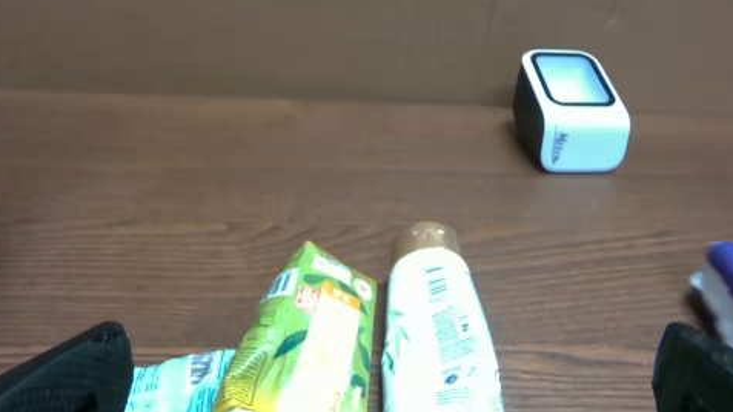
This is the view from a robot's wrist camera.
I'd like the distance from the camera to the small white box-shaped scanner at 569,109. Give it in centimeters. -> 47.9 cm.
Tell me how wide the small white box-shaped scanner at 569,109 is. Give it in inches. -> 4.3 in, roughly.
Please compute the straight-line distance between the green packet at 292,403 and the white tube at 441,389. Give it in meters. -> About 0.070 m, straight-line.
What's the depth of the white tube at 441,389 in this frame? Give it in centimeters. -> I'd say 23.7 cm.
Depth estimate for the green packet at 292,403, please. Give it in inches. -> Somewhere near 8.7 in.
